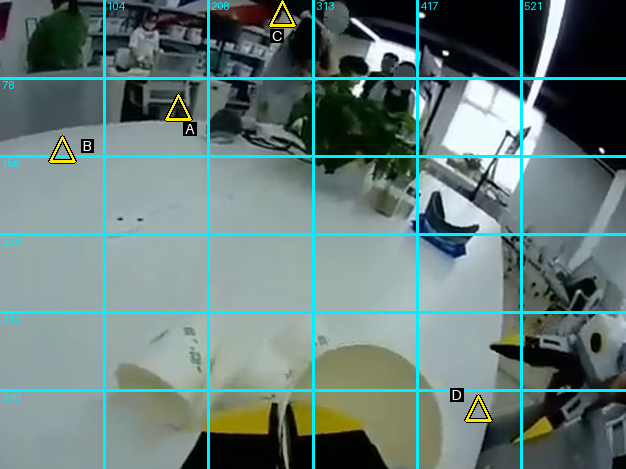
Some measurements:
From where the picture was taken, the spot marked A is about 259cm away.
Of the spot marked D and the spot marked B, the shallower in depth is the spot marked D.
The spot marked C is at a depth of 482cm.
